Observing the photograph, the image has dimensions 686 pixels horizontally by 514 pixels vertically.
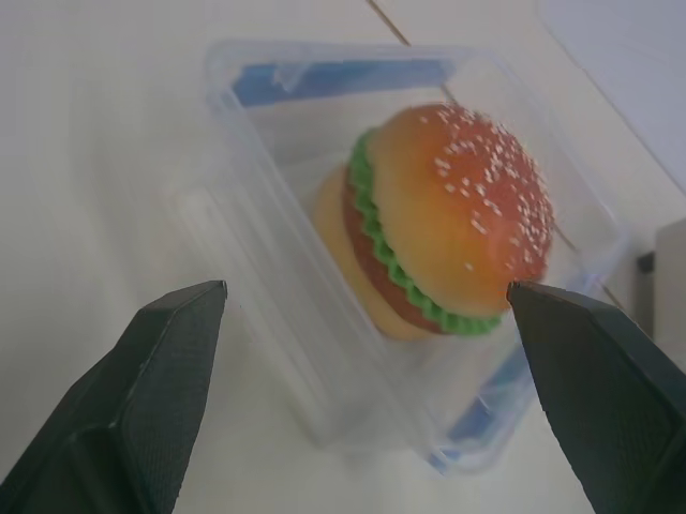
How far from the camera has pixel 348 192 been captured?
0.491 ft

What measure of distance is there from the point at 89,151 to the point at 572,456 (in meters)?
0.155

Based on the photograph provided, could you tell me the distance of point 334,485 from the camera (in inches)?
5.29

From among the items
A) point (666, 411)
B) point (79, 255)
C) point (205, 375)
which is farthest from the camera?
point (79, 255)

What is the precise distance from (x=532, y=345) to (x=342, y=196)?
84 millimetres

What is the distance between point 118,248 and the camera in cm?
12.9

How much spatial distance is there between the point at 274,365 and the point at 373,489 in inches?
2.08

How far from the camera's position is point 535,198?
0.497 ft

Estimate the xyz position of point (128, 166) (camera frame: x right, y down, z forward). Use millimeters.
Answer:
(-72, -31, 140)

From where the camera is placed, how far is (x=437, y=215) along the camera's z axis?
0.133 metres

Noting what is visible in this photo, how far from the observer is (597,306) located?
0.241 feet

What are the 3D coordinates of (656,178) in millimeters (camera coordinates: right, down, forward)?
(312, -80, 416)

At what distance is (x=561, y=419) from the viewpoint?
78 mm

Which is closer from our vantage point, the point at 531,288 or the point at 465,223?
the point at 531,288

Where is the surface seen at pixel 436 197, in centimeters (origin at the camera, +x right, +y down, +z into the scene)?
(2.9, -1.9, 13.3)

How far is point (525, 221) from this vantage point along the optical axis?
14.2 centimetres

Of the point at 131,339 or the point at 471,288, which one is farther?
the point at 471,288

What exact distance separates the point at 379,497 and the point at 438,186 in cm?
10.4

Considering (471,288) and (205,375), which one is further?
(471,288)

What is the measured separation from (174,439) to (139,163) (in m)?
0.104

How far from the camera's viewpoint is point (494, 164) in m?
0.145

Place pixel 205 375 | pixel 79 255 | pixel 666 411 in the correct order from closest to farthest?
pixel 666 411, pixel 205 375, pixel 79 255

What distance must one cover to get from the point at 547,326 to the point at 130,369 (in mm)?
75
